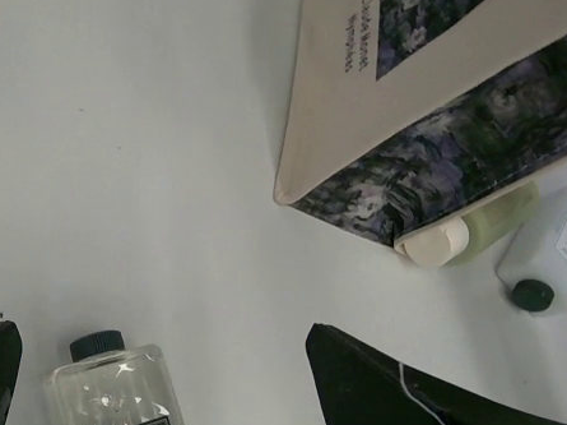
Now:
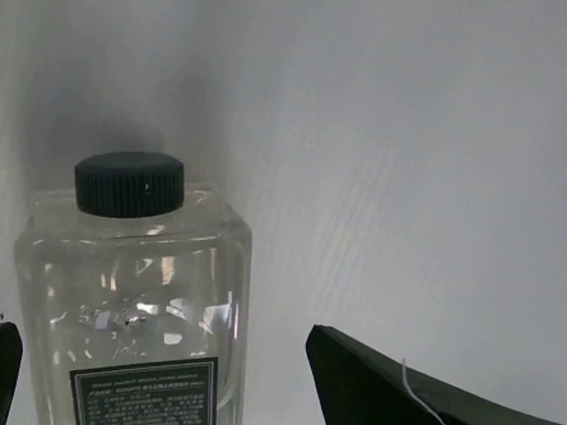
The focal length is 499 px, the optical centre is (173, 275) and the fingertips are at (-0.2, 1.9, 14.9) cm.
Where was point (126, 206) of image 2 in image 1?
[99, 347]
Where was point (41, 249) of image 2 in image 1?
[59, 373]
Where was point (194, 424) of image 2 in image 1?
out of view
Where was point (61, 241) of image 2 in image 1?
[70, 368]
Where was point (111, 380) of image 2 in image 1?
out of view
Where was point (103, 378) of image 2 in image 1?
out of view
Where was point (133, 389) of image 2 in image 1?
out of view
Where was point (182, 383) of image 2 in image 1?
out of view
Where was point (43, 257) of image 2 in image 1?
[61, 376]
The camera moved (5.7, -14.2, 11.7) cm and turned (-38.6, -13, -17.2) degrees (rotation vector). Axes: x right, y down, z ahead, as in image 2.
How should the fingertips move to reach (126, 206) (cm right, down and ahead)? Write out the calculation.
Match in image 1: (99, 347)
Lens distortion: small
With the camera's turn undone = (99, 347) rotated by (38.6, 13, 17.2) degrees = (250, -24)
Shift in y = -24 - 206 = -230 px
Pixels from centre = -24 - 275 = -299 px
Depth = (focal length * move down - pixels from centre * move ahead) / shift = (499 * (-14.2) - (-299) * 11.7) / (-230) = (-7085.8 - (-3498.3)) / (-230) = -3587.5 / (-230) = 15.6 cm
Right of the camera = (x - centre x) * depth / focal length = (126 - 173) * 15.6 / 499 = -1.5 cm
Down from the camera = (y - centre y) * depth / focal length = (206 - 275) * 15.6 / 499 = -2.2 cm
From the fingertips = (right, down, depth) - fingertips = (-1.5, -2.2, 15.6) - (-0.2, 1.9, 14.9) = (-1.3, -4.1, 0.7) cm
If I closed now, would that point be between the fingertips? no
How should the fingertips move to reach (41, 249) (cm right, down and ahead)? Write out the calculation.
Match in image 1: (59, 373)
Lens distortion: small
With the camera's turn undone = (59, 373) rotated by (38.6, 13, 17.2) degrees = (200, -4)
Shift in y = -4 - 249 = -253 px
Pixels from centre = -4 - 275 = -279 px
Depth = (focal length * move down - pixels from centre * move ahead) / shift = (499 * (-14.2) - (-279) * 11.7) / (-253) = (-7085.8 - (-3264.3)) / (-253) = -3821.5 / (-253) = 15.1 cm
Right of the camera = (x - centre x) * depth / focal length = (41 - 173) * 15.1 / 499 = -4.0 cm
Down from the camera = (y - centre y) * depth / focal length = (249 - 275) * 15.1 / 499 = -0.8 cm
From the fingertips = (right, down, depth) - fingertips = (-4.0, -0.8, 15.1) - (-0.2, 1.9, 14.9) = (-3.8, -2.7, 0.2) cm
If I closed now, would that point be between the fingertips? no
